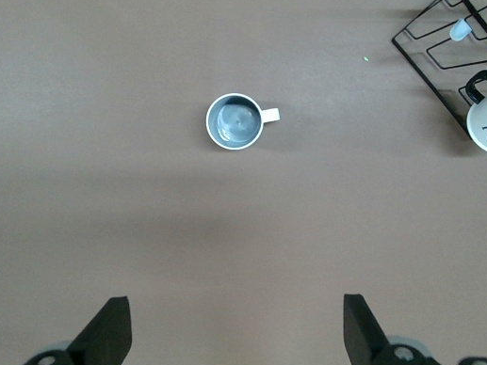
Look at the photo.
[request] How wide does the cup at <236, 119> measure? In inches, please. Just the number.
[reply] 3.7
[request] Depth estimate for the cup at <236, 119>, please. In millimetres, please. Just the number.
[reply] 620
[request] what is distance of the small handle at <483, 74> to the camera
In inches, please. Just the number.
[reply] 20.1
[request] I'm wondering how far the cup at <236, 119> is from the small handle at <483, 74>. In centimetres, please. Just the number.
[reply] 37.5
